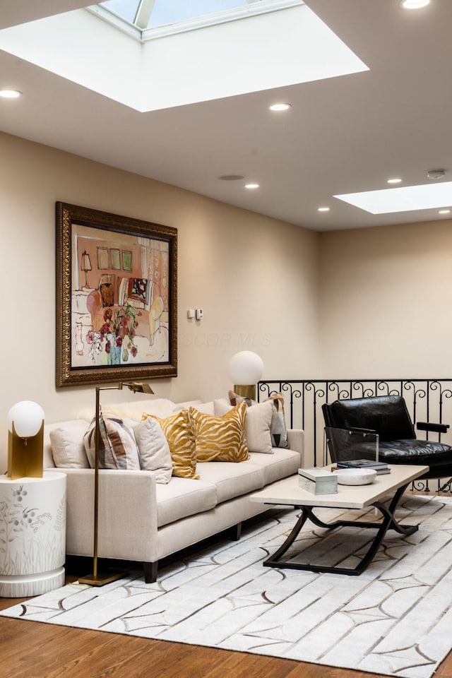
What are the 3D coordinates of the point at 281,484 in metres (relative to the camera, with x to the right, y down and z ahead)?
(0.35, 0.92, 4.73)

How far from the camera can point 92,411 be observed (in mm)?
5207

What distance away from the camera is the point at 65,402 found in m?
5.18

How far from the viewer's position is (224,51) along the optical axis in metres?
4.33

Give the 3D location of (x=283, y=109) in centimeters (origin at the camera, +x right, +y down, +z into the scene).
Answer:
(34, -134, 437)

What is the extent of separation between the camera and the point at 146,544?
4.14m

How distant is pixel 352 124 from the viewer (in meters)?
4.68

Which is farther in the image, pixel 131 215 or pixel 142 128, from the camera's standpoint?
pixel 131 215

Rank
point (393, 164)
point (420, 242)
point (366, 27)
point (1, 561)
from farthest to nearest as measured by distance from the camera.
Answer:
point (420, 242) > point (393, 164) > point (1, 561) > point (366, 27)

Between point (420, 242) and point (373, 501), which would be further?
point (420, 242)

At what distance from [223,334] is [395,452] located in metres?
2.11

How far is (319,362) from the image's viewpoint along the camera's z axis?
30.3ft

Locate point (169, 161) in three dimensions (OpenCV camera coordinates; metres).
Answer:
(-0.42, -1.32, 5.54)

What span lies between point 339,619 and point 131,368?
9.18 feet

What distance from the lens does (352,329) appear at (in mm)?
9055

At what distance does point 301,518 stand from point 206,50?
291 cm

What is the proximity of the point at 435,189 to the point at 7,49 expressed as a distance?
17.5 feet

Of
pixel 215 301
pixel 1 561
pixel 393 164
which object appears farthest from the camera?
pixel 215 301

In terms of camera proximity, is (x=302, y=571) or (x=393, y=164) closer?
(x=302, y=571)

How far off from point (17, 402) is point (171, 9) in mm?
2557

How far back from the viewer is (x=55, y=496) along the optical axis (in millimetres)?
4109

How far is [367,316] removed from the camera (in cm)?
896

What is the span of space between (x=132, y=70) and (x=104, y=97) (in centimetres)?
42
